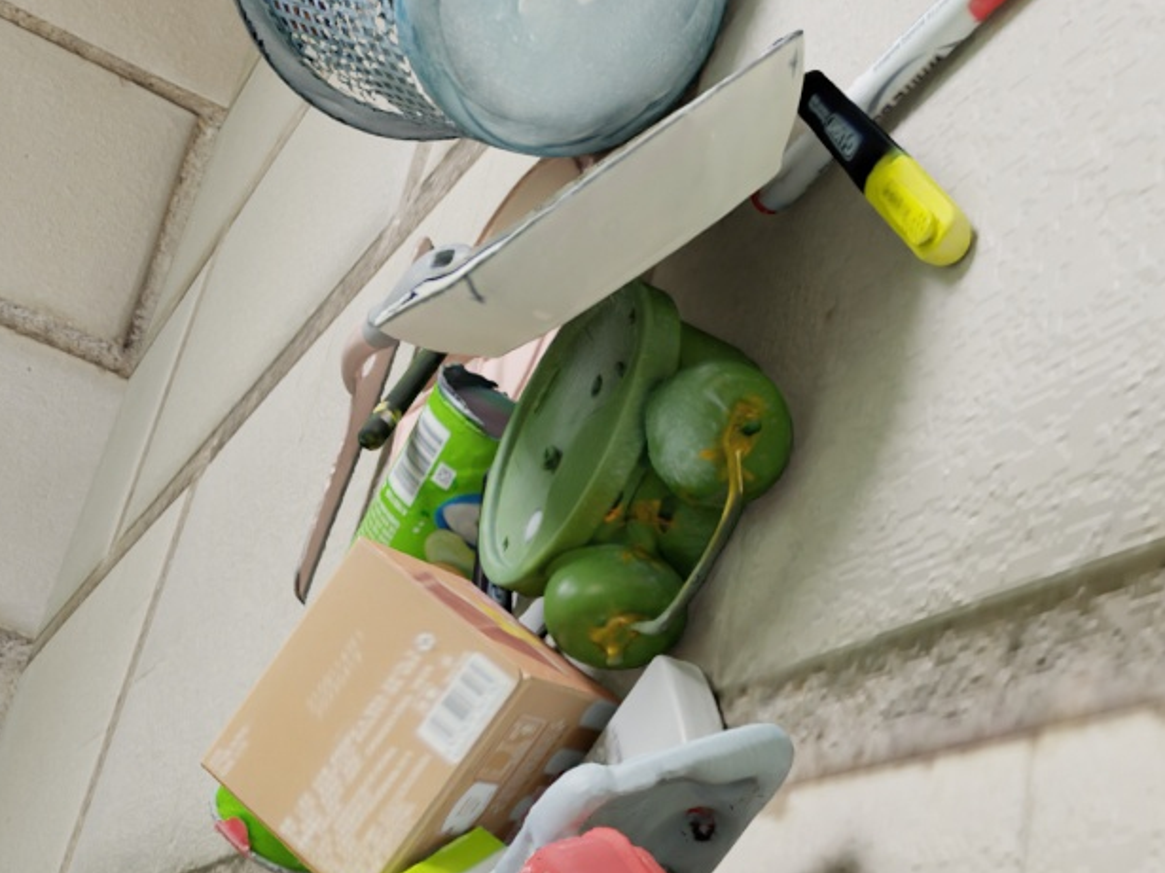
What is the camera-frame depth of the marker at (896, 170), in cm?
54.5
